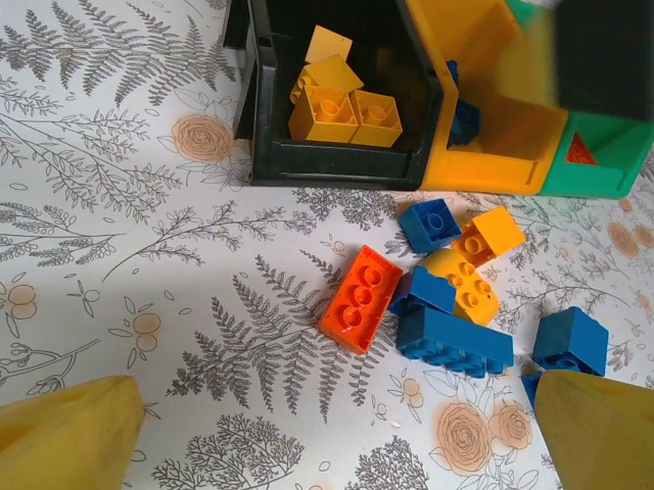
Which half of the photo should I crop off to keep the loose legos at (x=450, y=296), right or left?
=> left
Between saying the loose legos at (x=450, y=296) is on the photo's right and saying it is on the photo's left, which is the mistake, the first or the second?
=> the second
